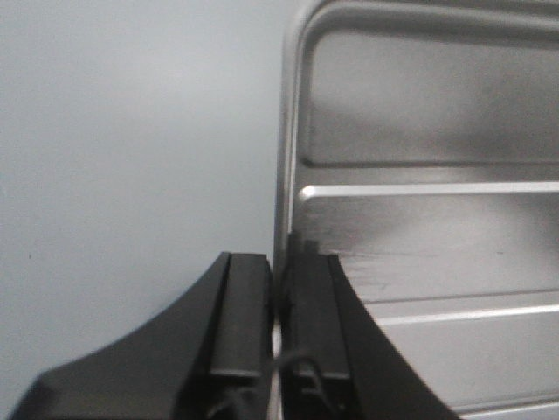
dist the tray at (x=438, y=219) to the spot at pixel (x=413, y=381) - 9 cm
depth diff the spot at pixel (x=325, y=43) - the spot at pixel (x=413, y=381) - 5 cm
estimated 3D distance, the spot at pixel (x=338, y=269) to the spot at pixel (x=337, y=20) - 7 cm
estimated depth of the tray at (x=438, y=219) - 15 cm
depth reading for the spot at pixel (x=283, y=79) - 12 cm
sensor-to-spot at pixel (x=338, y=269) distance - 11 cm
